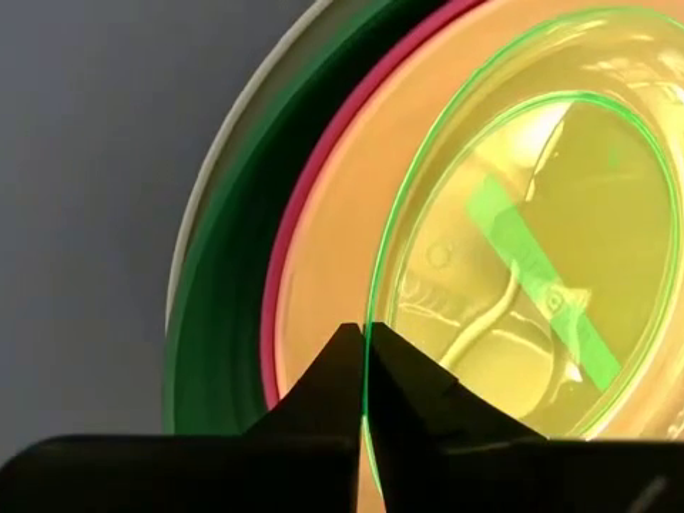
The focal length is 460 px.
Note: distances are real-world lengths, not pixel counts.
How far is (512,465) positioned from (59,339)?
143mm

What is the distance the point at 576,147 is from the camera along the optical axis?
5.68 inches

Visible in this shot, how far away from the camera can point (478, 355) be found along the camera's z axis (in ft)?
0.493

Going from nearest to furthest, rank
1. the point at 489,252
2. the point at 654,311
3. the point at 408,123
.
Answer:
the point at 408,123
the point at 489,252
the point at 654,311

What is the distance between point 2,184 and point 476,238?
136mm

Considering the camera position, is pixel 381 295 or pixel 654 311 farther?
pixel 654 311

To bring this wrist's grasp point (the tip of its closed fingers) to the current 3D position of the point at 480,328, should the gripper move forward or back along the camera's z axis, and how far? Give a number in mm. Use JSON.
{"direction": "forward", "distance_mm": 38}

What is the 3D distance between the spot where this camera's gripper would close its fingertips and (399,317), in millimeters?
29

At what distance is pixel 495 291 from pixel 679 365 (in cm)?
10.1

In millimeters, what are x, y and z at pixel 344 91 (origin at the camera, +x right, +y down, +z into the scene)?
(0, -42, 120)

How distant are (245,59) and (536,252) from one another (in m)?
0.107

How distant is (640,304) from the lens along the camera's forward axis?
17.3 centimetres

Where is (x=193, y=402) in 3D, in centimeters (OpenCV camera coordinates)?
(-4.4, 4.3, 13.3)

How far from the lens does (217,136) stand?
13.3cm

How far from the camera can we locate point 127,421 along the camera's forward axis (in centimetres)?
15.5

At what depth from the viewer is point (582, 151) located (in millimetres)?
146

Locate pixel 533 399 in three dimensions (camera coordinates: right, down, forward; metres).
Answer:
(0.067, 0.050, 0.164)

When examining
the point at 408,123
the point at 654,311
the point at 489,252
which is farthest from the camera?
the point at 654,311

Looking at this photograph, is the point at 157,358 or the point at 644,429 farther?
the point at 644,429

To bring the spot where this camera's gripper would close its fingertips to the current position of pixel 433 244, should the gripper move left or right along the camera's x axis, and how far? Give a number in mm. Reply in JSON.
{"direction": "right", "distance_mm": 22}

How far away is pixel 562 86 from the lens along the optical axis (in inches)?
5.33

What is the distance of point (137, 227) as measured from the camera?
0.447ft

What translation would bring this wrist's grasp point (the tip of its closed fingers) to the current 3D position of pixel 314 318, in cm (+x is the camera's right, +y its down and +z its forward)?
(-1.2, -0.3, 1.8)

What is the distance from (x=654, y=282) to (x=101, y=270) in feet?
0.627

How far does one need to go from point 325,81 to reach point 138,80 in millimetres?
52

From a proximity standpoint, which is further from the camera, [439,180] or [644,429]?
[644,429]

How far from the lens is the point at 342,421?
0.061m
